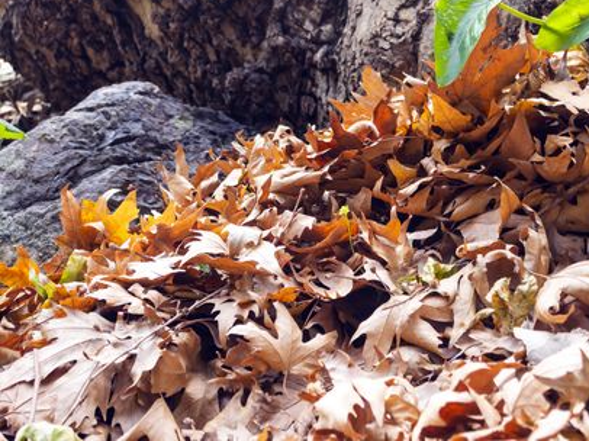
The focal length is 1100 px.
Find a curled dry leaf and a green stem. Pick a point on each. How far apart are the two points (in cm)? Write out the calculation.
Curled dry leaf: pixel (283, 344), depth ≈ 118.8 cm
Green stem: pixel (521, 15), depth ≈ 136.2 cm
Gap across the image ≈ 47.5 cm
Depth gap = 136.2 − 118.8 = 17.4 cm
Distance = √(gap across the image² + depth gap²) = √(47.5² + 17.4²) = 50.6 cm
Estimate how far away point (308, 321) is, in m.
1.252
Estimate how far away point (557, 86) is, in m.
1.402
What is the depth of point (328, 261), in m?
1.321
